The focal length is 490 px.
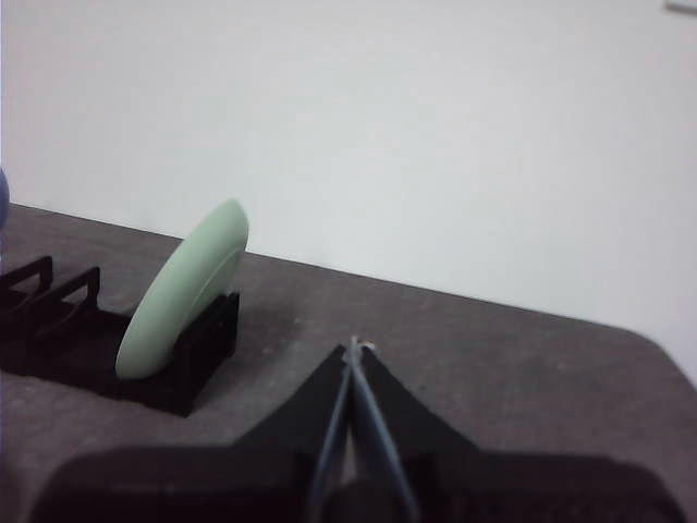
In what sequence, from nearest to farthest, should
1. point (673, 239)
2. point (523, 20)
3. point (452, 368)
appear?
point (452, 368) < point (523, 20) < point (673, 239)

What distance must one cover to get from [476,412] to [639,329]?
0.414 meters

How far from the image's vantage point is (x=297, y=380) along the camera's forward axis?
0.540m

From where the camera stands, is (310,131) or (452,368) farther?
(310,131)

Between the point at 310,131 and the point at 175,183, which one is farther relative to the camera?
the point at 175,183

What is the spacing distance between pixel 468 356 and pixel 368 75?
42.1 cm

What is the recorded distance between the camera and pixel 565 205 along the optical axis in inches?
29.11

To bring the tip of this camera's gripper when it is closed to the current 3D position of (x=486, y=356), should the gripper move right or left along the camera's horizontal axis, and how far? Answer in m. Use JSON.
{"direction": "right", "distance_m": 0.170}

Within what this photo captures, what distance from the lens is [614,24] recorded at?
65.1 cm

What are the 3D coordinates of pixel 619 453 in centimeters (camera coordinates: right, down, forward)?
(27.2, 20.2, 51.2)

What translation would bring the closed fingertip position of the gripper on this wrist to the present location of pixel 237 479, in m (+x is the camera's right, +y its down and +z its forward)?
(-0.013, -0.002, -0.080)

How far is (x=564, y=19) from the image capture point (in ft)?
2.155

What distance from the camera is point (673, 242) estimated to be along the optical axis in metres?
0.738

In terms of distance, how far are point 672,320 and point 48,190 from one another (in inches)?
41.26

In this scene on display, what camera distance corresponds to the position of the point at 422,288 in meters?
0.816

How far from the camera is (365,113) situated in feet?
2.399

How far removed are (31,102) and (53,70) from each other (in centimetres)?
7.1

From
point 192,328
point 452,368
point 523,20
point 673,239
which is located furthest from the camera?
point 673,239

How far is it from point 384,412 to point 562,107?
0.709m

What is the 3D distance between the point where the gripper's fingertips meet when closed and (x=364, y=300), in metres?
0.609

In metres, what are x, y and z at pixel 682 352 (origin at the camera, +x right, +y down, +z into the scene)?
(0.526, 0.150, 0.797)

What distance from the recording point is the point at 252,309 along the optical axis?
2.168 feet

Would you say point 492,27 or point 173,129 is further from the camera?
point 173,129

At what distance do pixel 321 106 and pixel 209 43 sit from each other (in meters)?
0.186

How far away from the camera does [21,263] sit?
672mm

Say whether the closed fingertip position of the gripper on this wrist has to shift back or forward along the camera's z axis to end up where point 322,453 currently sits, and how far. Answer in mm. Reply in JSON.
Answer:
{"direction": "back", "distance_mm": 51}

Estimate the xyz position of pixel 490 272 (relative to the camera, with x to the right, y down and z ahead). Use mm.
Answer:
(215, 21, 792)
